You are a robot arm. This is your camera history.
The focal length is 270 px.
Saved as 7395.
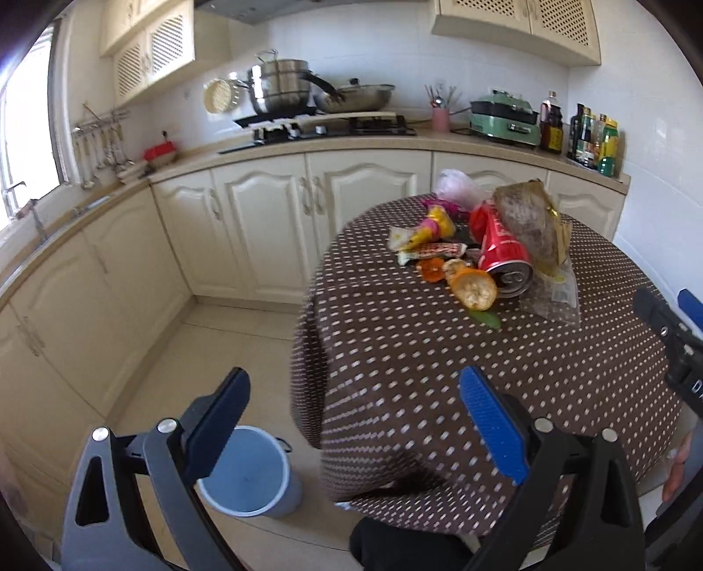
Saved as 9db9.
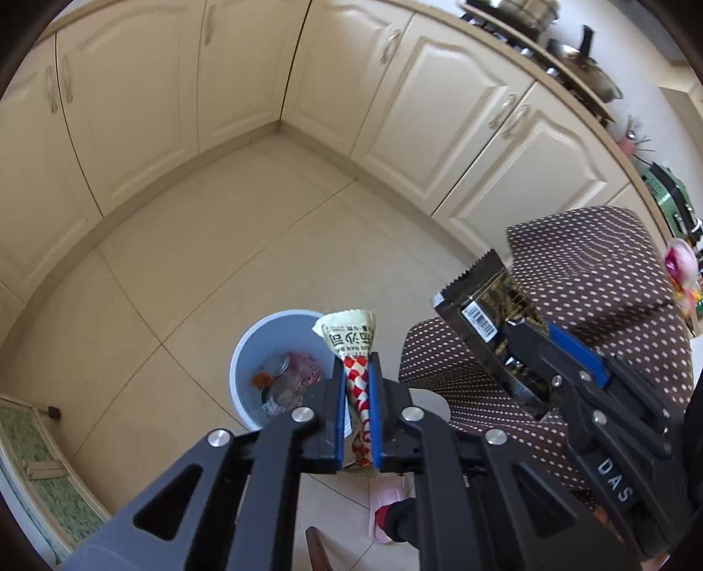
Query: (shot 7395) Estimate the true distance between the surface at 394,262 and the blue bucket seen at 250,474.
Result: About 759 mm.
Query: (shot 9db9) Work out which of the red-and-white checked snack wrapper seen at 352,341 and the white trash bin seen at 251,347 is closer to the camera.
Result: The red-and-white checked snack wrapper is closer to the camera.
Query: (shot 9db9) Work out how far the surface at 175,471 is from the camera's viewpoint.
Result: Looks like 50 mm.
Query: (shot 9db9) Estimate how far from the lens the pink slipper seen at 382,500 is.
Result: 524 mm.
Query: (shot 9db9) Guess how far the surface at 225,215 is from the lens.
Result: Maybe 809 mm.
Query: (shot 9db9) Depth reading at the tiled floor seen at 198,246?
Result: Roughly 733 mm from the viewpoint.
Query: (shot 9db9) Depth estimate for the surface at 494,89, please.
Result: The surface at 494,89 sits about 528 mm away.
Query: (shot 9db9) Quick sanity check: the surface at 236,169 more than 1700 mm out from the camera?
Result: No.
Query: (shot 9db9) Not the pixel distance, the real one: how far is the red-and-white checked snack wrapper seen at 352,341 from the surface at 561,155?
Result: roughly 843 mm
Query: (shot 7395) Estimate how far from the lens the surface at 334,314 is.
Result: Roughly 256 mm from the viewpoint.
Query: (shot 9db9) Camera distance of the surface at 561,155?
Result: Its depth is about 536 mm.
